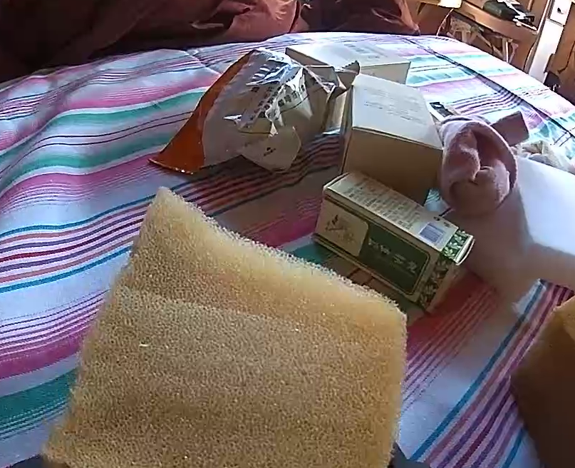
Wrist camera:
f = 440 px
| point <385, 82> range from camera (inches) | 11.2 |
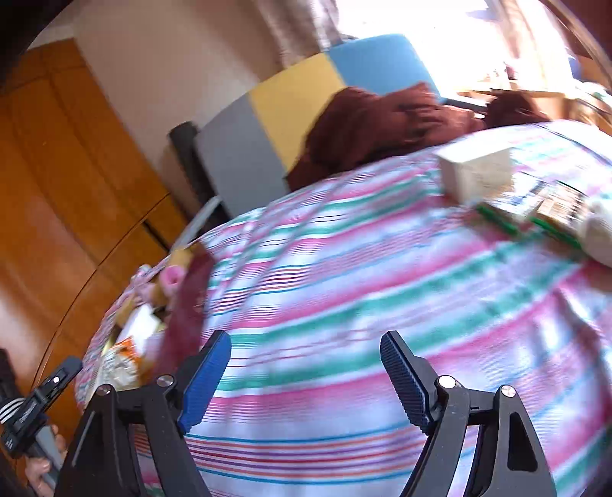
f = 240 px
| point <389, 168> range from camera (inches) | 13.6 |
